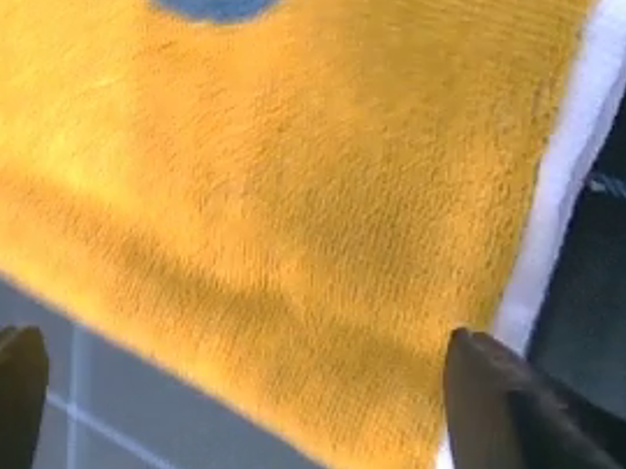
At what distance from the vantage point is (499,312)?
0.156 meters

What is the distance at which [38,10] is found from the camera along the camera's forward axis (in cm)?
18.6

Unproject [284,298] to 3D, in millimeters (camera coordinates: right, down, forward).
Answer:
(-6, 12, 175)

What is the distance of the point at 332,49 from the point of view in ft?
0.519

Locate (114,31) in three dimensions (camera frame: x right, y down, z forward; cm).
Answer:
(-3.9, -4.0, 17.8)

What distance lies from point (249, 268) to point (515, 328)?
52 millimetres

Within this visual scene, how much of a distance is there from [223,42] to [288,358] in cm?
6.2

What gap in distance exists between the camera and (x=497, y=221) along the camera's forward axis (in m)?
0.152

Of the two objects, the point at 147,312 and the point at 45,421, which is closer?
the point at 147,312

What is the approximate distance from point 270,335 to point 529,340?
49mm

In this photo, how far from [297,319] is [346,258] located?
0.017 metres

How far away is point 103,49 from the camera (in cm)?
18.0

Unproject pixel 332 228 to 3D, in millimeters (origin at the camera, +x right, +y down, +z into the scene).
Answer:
(3, -1, 166)

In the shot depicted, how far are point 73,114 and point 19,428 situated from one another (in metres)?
0.077

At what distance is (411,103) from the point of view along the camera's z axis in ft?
0.505

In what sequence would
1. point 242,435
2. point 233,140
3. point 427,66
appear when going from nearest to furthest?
point 427,66, point 233,140, point 242,435

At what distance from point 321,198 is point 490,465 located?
0.058 meters

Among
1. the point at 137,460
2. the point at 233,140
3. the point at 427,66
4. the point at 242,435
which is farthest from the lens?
the point at 137,460

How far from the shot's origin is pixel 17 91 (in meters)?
0.194

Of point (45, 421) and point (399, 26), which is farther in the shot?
point (45, 421)

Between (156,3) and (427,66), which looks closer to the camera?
(427,66)

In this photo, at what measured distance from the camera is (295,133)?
0.543 ft

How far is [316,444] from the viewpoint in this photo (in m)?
0.180
